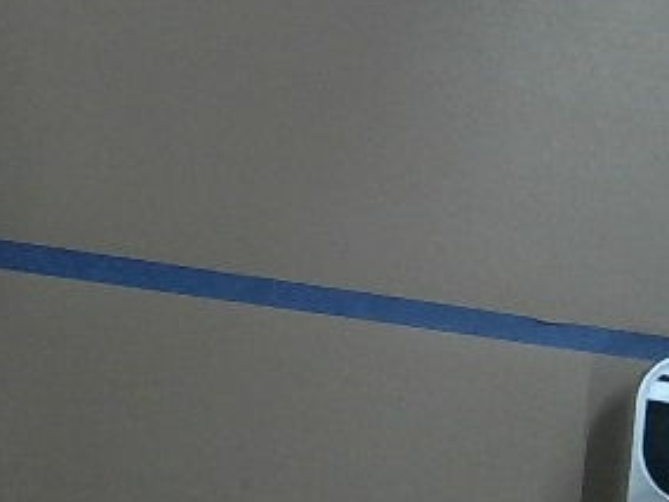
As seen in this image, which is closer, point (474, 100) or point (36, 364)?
point (36, 364)

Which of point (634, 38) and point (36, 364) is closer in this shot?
point (36, 364)

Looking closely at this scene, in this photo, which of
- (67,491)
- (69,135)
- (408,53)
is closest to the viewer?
(67,491)

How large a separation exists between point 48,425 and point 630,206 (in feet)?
0.74

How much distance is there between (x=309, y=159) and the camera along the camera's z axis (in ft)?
1.31

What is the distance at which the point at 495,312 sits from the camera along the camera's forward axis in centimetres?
40.0

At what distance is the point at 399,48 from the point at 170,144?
9.4 centimetres

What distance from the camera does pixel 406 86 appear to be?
41.2cm

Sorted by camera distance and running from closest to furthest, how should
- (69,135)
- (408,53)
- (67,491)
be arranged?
(67,491) < (69,135) < (408,53)

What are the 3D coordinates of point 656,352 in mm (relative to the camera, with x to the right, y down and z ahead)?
(121, 38, 407)

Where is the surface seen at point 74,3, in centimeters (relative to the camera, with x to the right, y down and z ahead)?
(-9.3, -8.9, 39.7)

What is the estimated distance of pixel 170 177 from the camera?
15.36 inches

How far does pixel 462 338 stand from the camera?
15.58 inches

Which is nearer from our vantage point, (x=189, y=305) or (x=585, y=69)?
(x=189, y=305)

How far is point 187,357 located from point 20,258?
0.07 metres

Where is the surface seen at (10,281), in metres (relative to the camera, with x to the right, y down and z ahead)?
(-0.109, 0.010, 0.374)

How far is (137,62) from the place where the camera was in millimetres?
397

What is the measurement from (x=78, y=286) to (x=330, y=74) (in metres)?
0.12

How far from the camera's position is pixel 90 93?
39.2 cm

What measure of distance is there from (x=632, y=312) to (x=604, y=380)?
0.094ft

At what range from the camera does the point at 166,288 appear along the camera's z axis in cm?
38.2

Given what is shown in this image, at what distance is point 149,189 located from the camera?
0.39 m

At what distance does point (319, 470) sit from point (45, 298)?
0.361 feet
